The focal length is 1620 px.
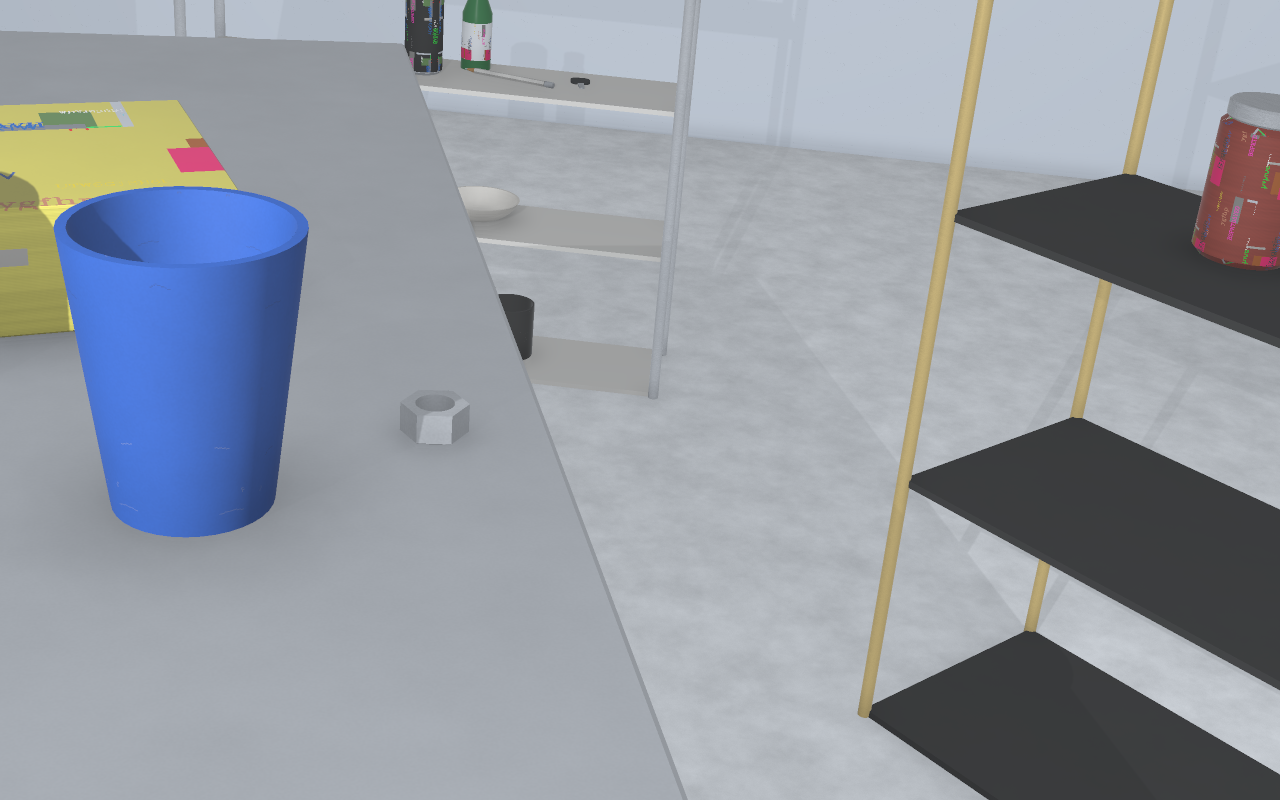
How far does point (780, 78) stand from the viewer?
3.593 m

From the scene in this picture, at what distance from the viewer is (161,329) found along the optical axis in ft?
1.368

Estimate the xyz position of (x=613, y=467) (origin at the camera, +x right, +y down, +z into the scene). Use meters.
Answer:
(-0.035, 0.090, 2.166)

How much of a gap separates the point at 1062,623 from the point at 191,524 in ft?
5.229

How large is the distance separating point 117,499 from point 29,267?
0.137 m

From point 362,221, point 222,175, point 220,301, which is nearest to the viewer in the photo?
point 220,301

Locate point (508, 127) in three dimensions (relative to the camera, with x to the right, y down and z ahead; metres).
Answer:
(-0.293, -0.608, 3.614)

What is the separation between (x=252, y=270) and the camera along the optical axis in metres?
0.419

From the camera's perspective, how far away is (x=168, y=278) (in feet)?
1.343

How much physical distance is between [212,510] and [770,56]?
3248 millimetres

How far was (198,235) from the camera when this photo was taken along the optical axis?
46.9cm

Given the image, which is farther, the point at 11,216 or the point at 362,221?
the point at 362,221

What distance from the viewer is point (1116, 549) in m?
1.489

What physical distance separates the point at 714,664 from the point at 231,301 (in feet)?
4.572

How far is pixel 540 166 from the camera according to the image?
11.050 ft

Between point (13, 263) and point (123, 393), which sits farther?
point (13, 263)

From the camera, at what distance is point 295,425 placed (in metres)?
0.520
